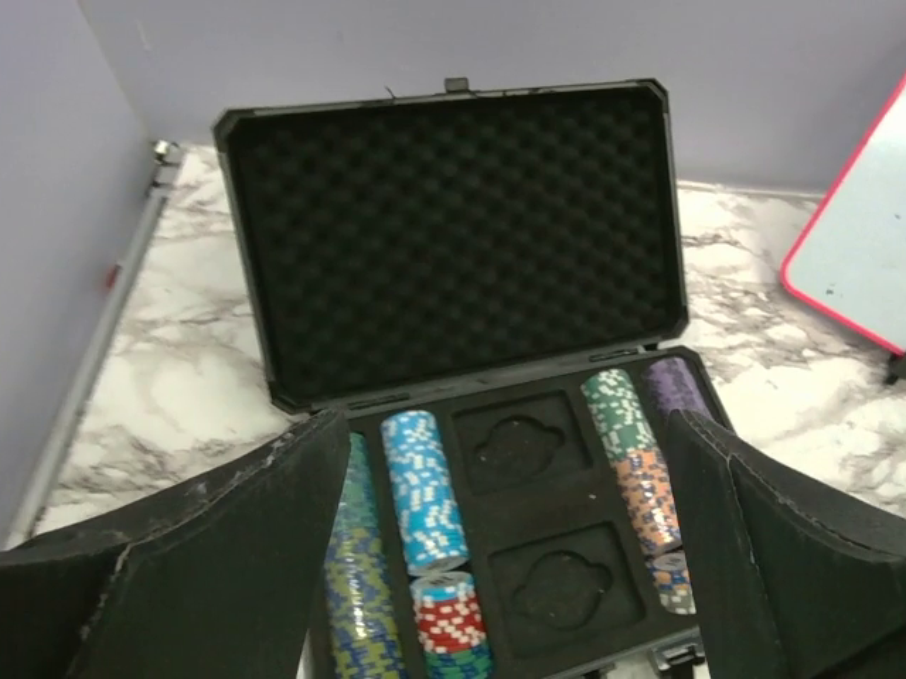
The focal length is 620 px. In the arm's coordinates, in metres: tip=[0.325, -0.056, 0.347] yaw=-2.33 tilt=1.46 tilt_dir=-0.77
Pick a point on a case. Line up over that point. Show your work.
Case: pixel (456, 218)
Going straight down, the gripper lands at: (459, 621)
Error right in the picture: about -0.024 m
Error up in the picture: about 0.276 m
Picture right, in the arm's axes = (cos(yaw), sin(yaw)) = (cos(-2.33), sin(-2.33)) = (-0.688, -0.725)
Picture up, in the arm's axes = (-sin(yaw), cos(yaw)) = (0.725, -0.688)
Move = error right * picture right + error up * picture up = -0.024 * (-0.688, -0.725) + 0.276 * (0.725, -0.688) = (0.217, -0.172) m
Target = tip + move = (0.325, -0.056) + (0.217, -0.172) = (0.542, -0.228) m
Distance to move = sqrt(0.217^2 + (-0.172)^2) = 0.277 m
Lined up before moving (within 0.02 m)? 0.277 >= 0.02, so no
